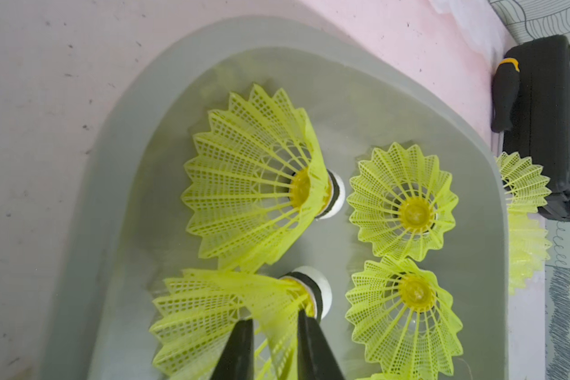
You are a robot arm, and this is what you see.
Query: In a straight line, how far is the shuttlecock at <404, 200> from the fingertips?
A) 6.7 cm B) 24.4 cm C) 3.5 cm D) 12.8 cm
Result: D
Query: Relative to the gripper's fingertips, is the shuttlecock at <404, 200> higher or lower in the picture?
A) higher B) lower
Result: A
